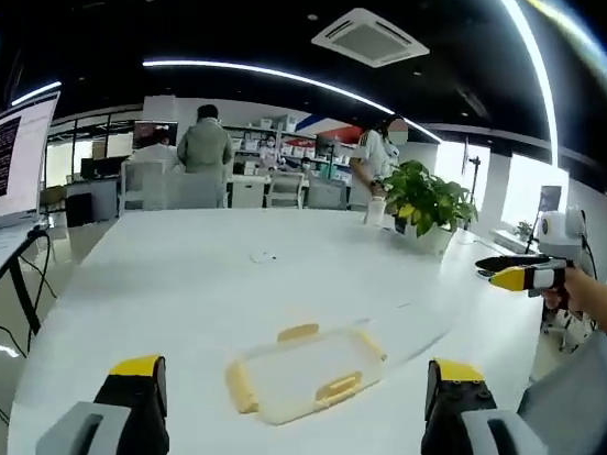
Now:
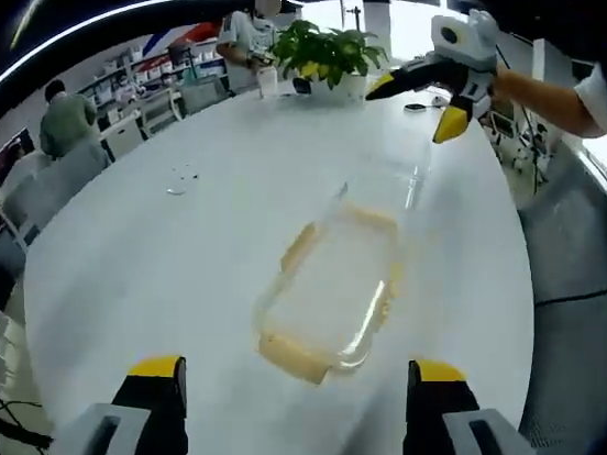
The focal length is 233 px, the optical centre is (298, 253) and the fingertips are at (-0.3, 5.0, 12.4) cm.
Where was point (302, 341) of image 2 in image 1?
[253, 386]
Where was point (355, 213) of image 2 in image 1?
[360, 338]
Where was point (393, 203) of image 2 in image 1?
[396, 347]
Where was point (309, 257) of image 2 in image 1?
[303, 346]
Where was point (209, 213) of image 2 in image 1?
[264, 286]
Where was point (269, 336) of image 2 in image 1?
[237, 368]
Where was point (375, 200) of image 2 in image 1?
[384, 338]
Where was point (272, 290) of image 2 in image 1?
[261, 349]
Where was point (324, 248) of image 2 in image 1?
[317, 347]
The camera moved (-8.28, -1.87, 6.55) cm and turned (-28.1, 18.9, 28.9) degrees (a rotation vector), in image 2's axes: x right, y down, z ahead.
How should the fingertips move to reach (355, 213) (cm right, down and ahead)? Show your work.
Same point in image 1: (360, 338)
Lens distortion: too large to triangulate
Estimated depth ≈ 29.1 cm
Right of the camera ≈ 7.4 cm
Down from the camera ≈ -5.1 cm
Offset = (right, down, depth) - fingertips = (7.4, -5.1, 29.1) - (-0.3, 5.0, 12.4) = (7.7, -10.1, 16.7) cm
Between the fingers? no
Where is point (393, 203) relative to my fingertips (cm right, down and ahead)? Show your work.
Same point in image 1: (396, 347)
Lens distortion: too large to triangulate
Estimated depth ≈ 30.0 cm
Right of the camera ≈ 13.2 cm
Down from the camera ≈ -6.9 cm
Offset = (right, down, depth) - fingertips = (13.2, -6.9, 30.0) - (-0.3, 5.0, 12.4) = (13.5, -11.9, 17.6) cm
Between the fingers? no
